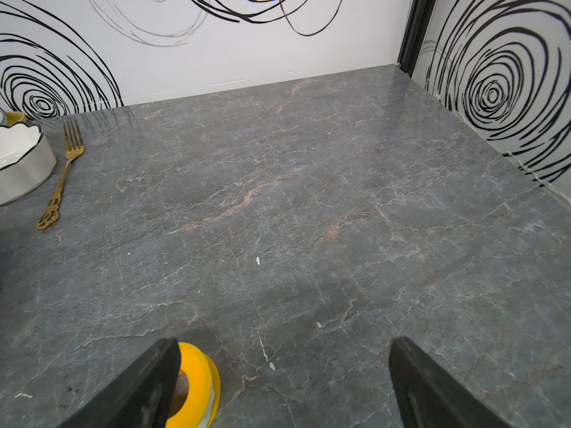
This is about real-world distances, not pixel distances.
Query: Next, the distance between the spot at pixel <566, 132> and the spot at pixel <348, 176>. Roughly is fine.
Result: Approximately 27 cm.
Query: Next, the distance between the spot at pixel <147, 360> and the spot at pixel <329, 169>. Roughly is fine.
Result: Approximately 29 cm.
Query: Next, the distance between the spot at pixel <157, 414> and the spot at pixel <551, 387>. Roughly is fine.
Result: Approximately 25 cm.
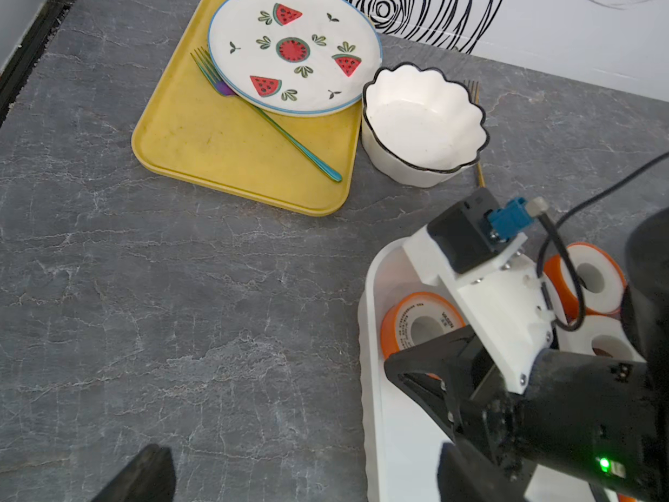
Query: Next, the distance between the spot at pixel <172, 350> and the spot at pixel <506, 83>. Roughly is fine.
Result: Approximately 52 cm.
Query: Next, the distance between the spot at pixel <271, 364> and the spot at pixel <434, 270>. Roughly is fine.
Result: Approximately 17 cm.
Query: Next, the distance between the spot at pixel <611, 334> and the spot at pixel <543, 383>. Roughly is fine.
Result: Approximately 22 cm.
